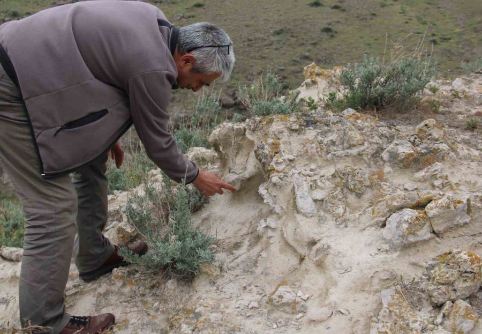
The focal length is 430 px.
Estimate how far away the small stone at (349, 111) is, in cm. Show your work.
Edges: (341, 112), (356, 111)
True size ≈ 11.3 cm
Size in pixels = √((356 - 341)² + (112 - 111)²) = 15 px
Distance = focal length × true size / size in pixels = 430 × 11.3 / 15 = 323.9 cm
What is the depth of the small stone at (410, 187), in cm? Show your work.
Edges: (402, 187), (417, 187)
True size ≈ 8.9 cm
Size in pixels = 417 - 402 = 15 px
Distance = focal length × true size / size in pixels = 430 × 8.9 / 15 = 255.1 cm
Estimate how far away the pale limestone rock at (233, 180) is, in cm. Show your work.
Edges: (225, 175), (240, 186)
True size ≈ 13.8 cm
Size in pixels = √((240 - 225)² + (186 - 175)²) = 19 px
Distance = focal length × true size / size in pixels = 430 × 13.8 / 19 = 312.3 cm
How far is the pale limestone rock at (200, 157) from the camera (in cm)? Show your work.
Edges: (187, 157), (217, 155)
True size ≈ 30.3 cm
Size in pixels = √((217 - 187)² + (157 - 155)²) = 30 px
Distance = focal length × true size / size in pixels = 430 × 30.3 / 30 = 434.3 cm
